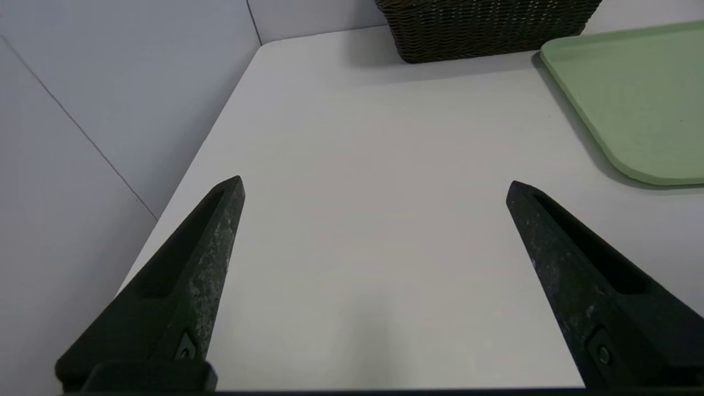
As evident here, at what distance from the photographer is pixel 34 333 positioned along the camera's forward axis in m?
0.271

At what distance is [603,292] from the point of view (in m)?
0.076

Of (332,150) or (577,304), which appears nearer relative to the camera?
(577,304)

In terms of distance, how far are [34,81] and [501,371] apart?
39.3cm

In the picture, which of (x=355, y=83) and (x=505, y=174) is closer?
(x=505, y=174)

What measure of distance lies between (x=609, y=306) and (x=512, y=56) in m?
0.465

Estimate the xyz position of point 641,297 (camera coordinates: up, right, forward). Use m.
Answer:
(-0.020, 0.060, 0.073)

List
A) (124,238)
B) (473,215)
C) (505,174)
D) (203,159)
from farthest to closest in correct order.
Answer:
1. (203,159)
2. (124,238)
3. (505,174)
4. (473,215)

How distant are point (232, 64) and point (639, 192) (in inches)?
21.57

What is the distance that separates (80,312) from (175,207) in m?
0.121

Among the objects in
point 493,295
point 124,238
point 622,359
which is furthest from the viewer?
point 124,238

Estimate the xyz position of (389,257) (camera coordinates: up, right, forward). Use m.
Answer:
(-0.044, 0.029, 0.274)

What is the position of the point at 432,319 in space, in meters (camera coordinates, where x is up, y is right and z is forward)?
(-0.079, 0.053, 0.235)

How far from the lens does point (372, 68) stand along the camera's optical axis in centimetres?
50.3

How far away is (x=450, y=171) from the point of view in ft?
1.080

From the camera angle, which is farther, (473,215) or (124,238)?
(124,238)

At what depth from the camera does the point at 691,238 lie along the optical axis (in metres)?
0.242

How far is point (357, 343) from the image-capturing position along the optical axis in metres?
0.232

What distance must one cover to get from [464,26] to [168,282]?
0.464 meters

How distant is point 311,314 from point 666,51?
0.488m

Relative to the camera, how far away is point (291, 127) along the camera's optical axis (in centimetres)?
43.2

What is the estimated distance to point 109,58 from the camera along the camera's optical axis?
341 millimetres

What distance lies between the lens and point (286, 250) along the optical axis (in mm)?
297
